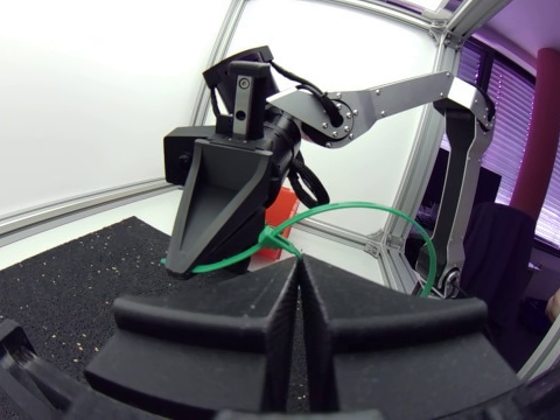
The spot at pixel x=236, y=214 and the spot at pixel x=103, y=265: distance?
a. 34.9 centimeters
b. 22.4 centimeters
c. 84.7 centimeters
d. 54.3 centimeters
a
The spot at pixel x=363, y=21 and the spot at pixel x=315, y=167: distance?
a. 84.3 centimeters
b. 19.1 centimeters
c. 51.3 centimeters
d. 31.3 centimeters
c
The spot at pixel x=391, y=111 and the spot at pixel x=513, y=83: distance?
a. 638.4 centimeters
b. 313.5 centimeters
b
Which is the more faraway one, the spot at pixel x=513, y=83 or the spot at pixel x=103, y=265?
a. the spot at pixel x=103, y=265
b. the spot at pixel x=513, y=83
b
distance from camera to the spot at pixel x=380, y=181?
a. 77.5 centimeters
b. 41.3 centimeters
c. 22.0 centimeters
a
